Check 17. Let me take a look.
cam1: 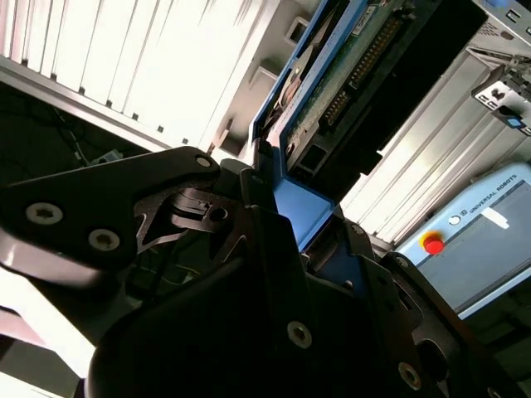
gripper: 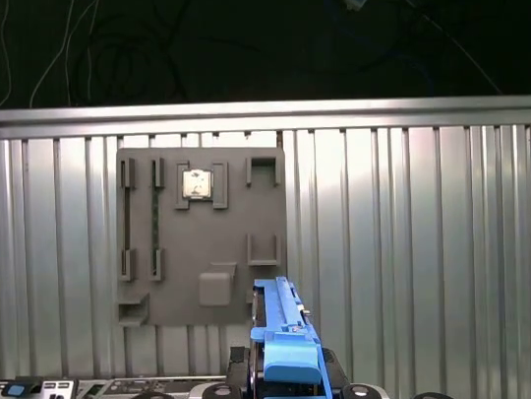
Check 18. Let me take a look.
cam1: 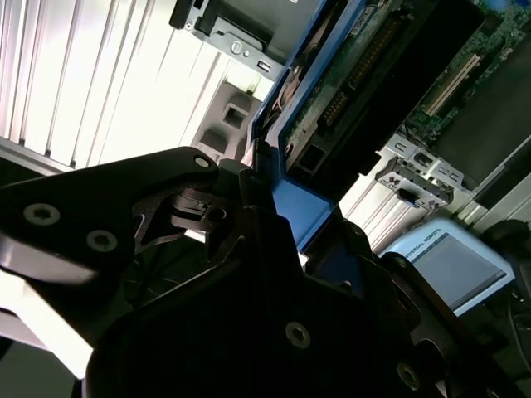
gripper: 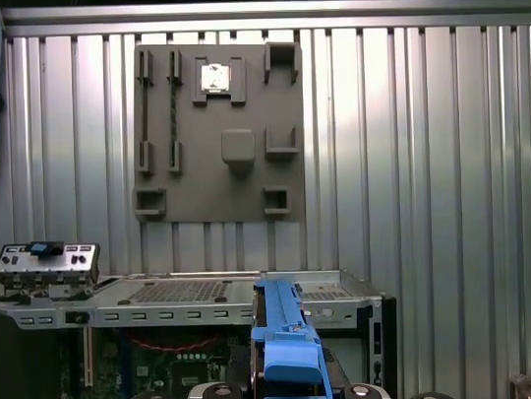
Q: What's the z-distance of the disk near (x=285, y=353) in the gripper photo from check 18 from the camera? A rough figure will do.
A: About 12 centimeters.
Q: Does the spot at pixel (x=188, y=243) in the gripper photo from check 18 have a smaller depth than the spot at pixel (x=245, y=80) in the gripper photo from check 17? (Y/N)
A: Y.
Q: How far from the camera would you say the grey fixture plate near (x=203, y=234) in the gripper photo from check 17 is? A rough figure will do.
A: About 48 centimeters.
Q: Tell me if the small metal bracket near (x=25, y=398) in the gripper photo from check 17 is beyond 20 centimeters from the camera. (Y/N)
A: Y.
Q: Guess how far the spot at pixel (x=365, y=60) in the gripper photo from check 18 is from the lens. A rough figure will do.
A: About 50 centimeters.
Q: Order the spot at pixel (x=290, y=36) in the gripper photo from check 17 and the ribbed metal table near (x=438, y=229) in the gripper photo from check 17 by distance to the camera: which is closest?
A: The ribbed metal table near (x=438, y=229) in the gripper photo from check 17.
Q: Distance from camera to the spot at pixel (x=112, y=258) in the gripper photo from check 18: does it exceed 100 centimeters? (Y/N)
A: N.
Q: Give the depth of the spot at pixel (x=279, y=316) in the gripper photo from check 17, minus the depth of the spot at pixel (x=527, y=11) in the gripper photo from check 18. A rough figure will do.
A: -34 centimeters.
